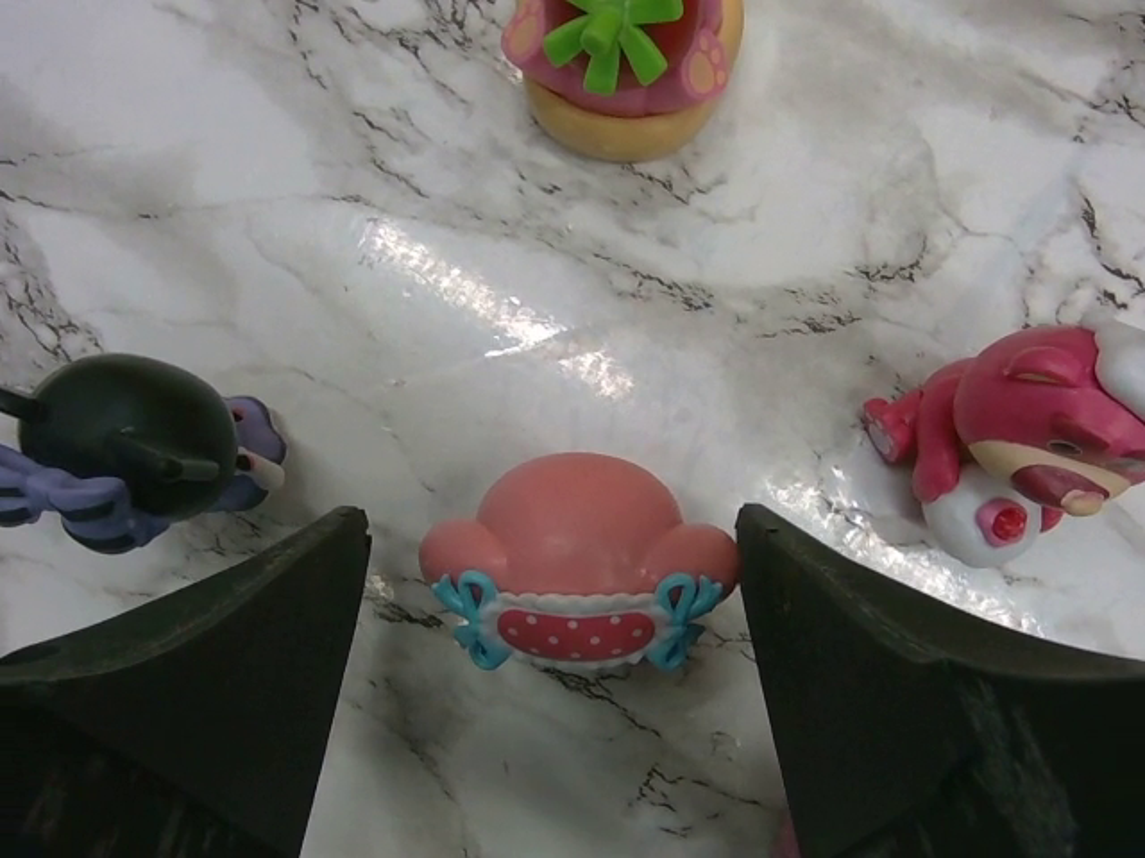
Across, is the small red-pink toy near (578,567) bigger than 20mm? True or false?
True
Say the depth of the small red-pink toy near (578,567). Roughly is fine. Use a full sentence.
The photo places the small red-pink toy near (578,567) at a depth of 113mm.
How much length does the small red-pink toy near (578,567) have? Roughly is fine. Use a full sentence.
Tip to tip, the small red-pink toy near (578,567) measures about 55mm.
